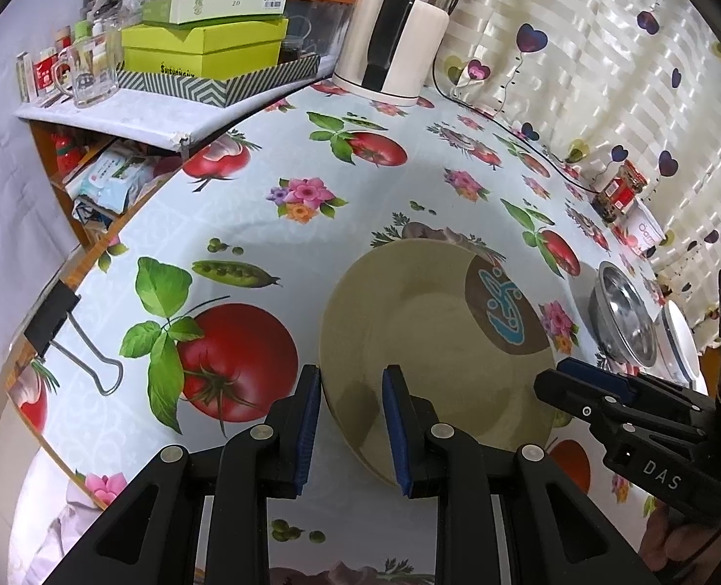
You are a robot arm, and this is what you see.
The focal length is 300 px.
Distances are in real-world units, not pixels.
Q: Point (115,187) is how far from point (197,289)?
A: approx. 53.1 cm
Q: Point (394,231) is how far from point (321,83)?
A: approx. 32.1 cm
Q: Point (330,95) is how far from point (482,418)?
A: approx. 41.3 cm
Q: What distance separates point (394,231) from the camera?
A: approx. 22.8 cm
Q: which of point (242,297) and point (321,83) does the camera see from farther away
A: point (321,83)
